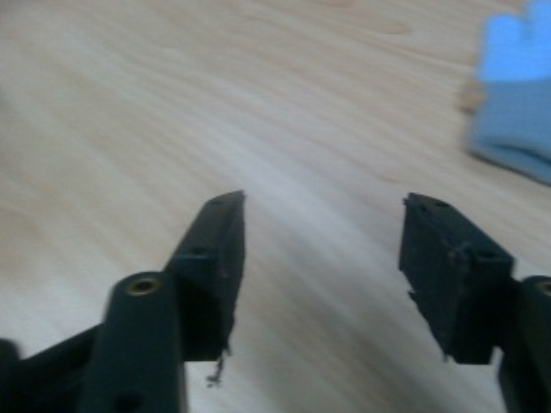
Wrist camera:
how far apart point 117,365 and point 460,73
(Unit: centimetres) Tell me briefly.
Straight line: 20.9 cm.
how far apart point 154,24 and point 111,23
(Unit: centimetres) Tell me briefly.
Straight line: 2.9 cm.
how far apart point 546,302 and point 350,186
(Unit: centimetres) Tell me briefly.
Straight line: 11.1 cm.
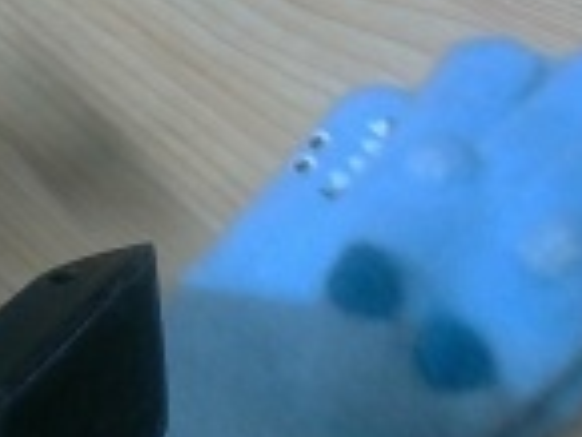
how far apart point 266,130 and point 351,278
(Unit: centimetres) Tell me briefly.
Straight line: 6.3 cm.
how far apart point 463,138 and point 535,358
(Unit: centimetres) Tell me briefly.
Straight line: 4.8 cm.
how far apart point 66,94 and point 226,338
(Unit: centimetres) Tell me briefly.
Straight line: 10.7 cm.
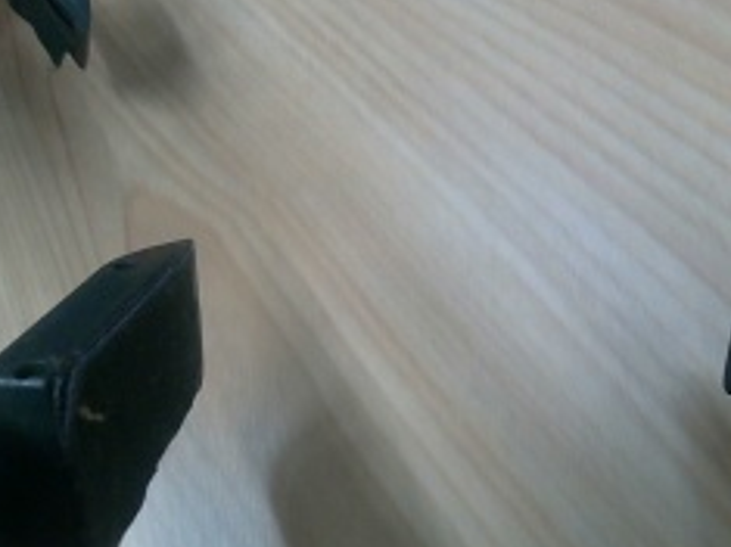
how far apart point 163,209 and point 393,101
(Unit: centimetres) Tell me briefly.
Straight line: 5.6 cm.
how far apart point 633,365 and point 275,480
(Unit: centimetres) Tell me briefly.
Straight line: 6.2 cm.
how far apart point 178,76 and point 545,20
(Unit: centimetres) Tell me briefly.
Straight line: 9.1 cm.
